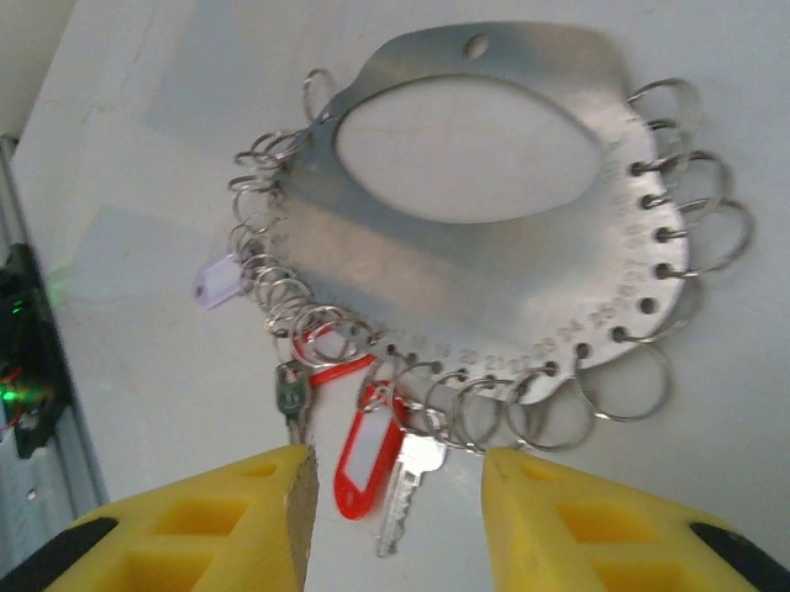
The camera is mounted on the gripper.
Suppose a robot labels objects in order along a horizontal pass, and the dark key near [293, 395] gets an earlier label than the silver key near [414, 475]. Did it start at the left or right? left
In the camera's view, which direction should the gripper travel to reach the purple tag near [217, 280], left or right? left
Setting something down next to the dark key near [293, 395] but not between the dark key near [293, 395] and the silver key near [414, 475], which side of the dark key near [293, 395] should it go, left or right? left
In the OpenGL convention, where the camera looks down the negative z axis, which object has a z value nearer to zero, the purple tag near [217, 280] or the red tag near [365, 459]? the red tag
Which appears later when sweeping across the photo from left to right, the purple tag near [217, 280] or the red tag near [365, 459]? the red tag
